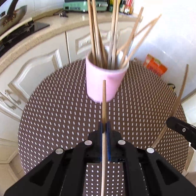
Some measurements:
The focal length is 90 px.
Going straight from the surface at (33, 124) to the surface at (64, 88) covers 5.8 inches.
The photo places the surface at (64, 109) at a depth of 9.6 inches.
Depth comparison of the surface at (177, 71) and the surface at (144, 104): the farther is the surface at (177, 71).
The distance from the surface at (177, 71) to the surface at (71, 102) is 43.1 inches.
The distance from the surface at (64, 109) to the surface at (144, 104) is 9.6 inches.
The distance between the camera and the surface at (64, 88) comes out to 10.8 inches.
